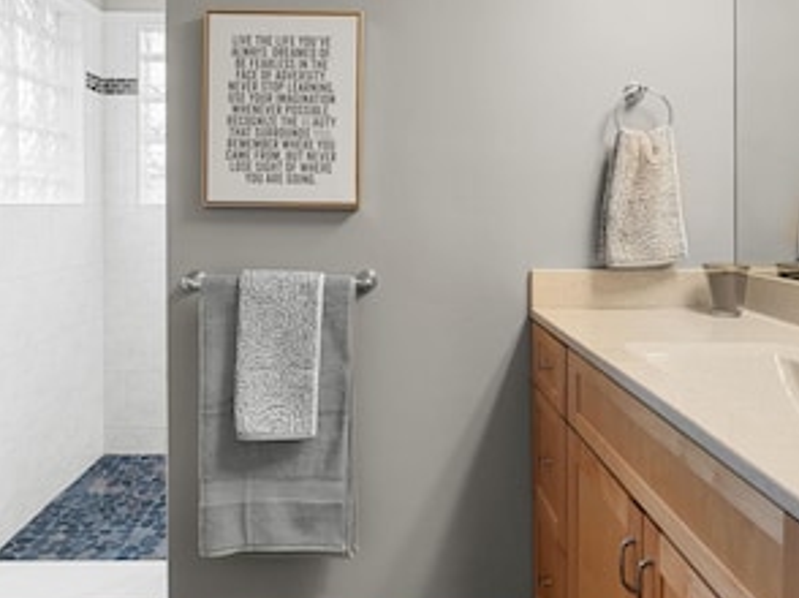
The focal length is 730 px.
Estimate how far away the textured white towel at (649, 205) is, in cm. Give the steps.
Edge pixels: (638, 127), (644, 268)
Actual size ≈ 36.8 cm
Size in the image = √((644 − 638)² + (268 − 127)²) = 141 px
Depth = focal length × actual size ÷ size in the image = 730 × 36.8 ÷ 141 = 190.5 cm
